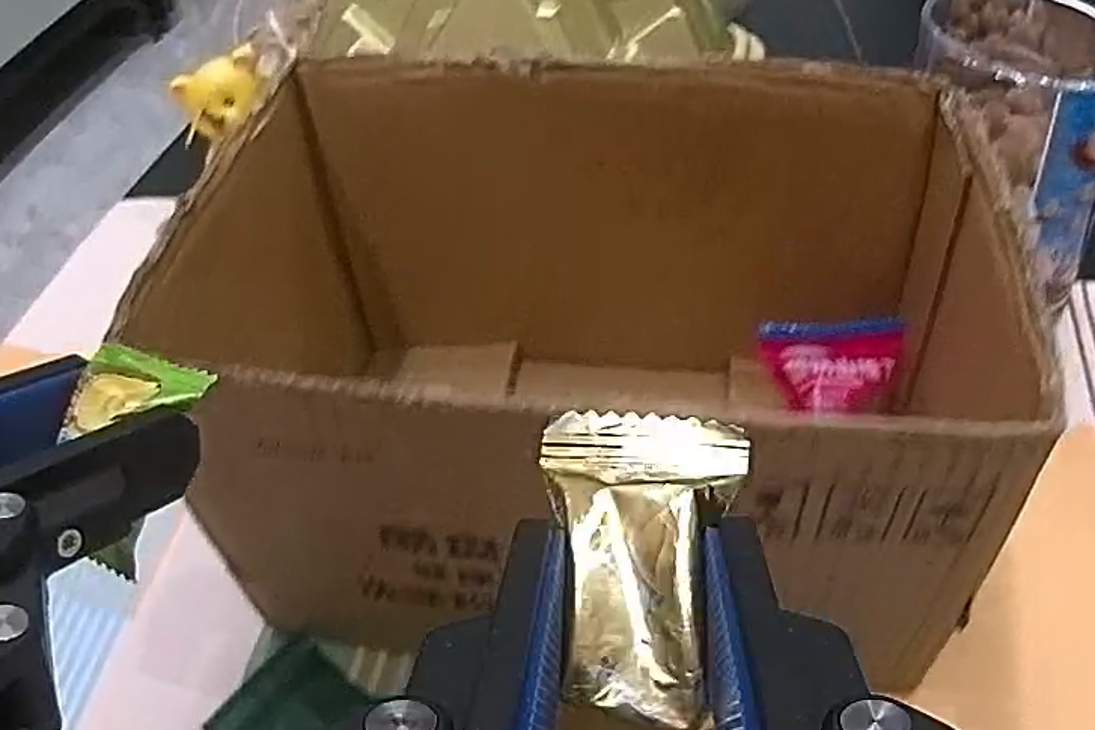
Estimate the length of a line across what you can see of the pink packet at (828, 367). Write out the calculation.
Actual size ~ 5.1 cm
Endpoints: (766, 370), (900, 364)
Size in the image = sqrt((900 - 766)**2 + (370 - 364)**2) = 134 px
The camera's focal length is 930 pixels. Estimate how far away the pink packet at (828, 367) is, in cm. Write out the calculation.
Depth = focal length * actual size / size in the image = 930 * 5.1 / 134 = 35.4 cm
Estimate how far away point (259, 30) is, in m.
0.532
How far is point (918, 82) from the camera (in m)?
0.291
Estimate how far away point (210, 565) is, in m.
0.332
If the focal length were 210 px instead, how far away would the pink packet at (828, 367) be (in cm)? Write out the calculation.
Depth = focal length * actual size / size in the image = 210 * 5.1 / 134 = 8.0 cm
